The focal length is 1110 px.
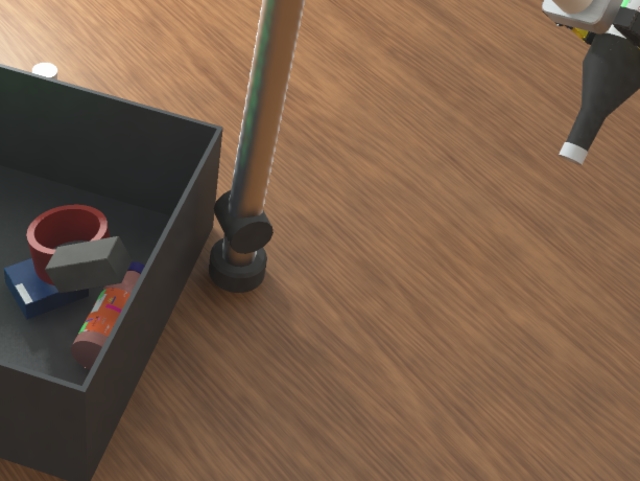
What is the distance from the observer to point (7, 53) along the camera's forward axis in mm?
1585

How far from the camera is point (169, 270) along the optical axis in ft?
4.010

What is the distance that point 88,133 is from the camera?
1.342 meters

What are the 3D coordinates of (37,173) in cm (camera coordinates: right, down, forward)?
(-36.7, -8.7, 141.7)

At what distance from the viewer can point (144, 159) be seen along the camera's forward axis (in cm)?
134.8

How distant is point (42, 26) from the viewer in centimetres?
163.8

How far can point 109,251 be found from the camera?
1166mm

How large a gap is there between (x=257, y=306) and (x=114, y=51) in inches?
20.31

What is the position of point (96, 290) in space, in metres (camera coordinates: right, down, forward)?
(-0.266, 0.059, 1.307)

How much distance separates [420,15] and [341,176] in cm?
41.6

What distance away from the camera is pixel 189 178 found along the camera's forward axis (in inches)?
53.15

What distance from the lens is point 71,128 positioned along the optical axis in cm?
134.4

